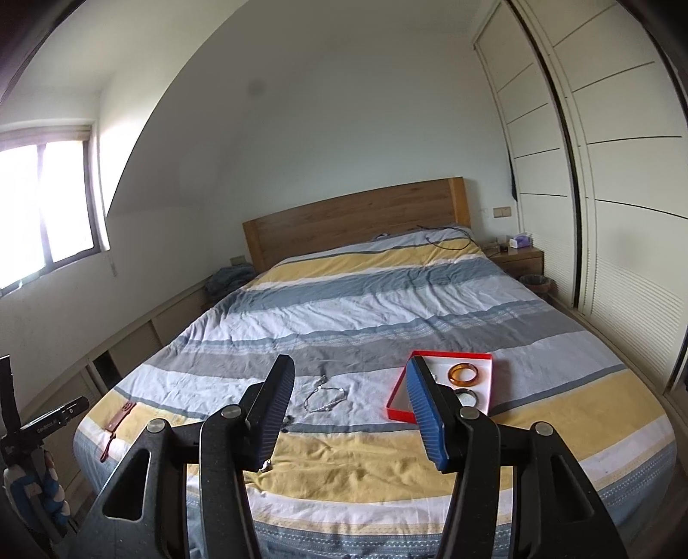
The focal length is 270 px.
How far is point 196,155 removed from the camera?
1.950 metres

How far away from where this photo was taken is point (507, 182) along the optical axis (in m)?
1.778

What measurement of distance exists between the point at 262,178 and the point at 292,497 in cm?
226.2

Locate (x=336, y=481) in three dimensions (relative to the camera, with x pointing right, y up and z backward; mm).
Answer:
(-25, -330, -380)

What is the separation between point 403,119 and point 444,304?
5.351 feet

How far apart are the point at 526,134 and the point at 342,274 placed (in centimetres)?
168.8

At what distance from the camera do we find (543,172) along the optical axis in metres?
1.296

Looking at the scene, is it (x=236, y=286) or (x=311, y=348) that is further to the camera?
(x=236, y=286)

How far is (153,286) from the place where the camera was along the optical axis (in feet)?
5.126

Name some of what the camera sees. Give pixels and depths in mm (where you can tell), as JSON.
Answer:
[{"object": "wooden headboard", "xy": [357, 219], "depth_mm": 2004}, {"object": "red tray", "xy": [447, 355], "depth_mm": 607}, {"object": "silver chain", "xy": [324, 398]}, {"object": "nightstand", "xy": [518, 258], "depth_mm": 1611}, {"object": "orange bangle", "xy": [463, 373]}]

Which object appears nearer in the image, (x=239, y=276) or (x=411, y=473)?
(x=411, y=473)

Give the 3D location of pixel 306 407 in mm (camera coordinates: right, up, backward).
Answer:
(-105, -273, -586)

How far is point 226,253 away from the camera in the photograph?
7.599 feet

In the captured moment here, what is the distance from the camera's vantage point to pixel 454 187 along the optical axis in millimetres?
1802

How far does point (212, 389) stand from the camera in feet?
2.313

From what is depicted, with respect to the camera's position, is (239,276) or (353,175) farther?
(239,276)

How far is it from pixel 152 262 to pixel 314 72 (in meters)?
2.037

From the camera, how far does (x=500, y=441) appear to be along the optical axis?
0.201 ft
